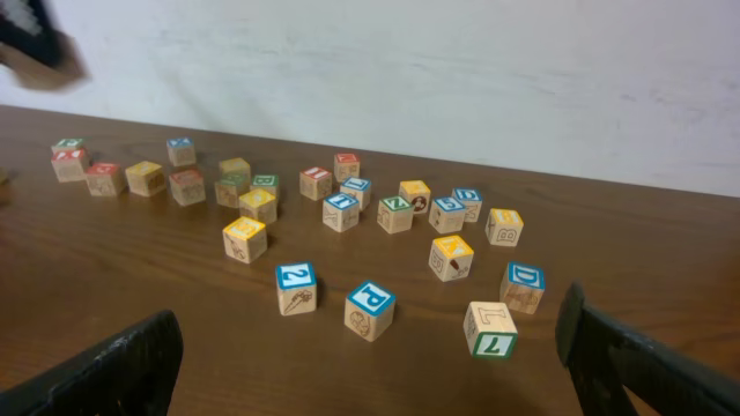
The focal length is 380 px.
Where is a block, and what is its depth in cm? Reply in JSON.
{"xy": [371, 301], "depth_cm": 29.3}
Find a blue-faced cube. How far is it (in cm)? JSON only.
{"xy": [523, 282], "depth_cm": 32.6}
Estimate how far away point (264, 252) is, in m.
0.381
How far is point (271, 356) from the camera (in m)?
0.280
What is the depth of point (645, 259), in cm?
42.3
